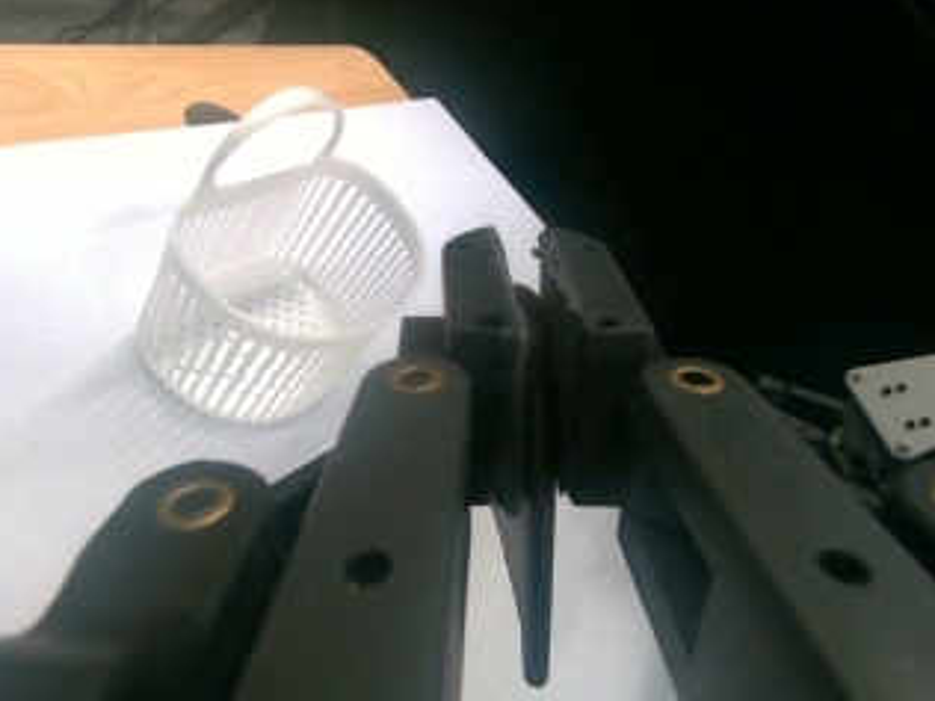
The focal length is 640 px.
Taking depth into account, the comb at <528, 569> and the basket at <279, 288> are 32.7 cm apart.
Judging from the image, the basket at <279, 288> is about 15.4 cm long.
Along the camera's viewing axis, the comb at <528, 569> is 10.5 cm out.
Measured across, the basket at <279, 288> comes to 9.7 cm.
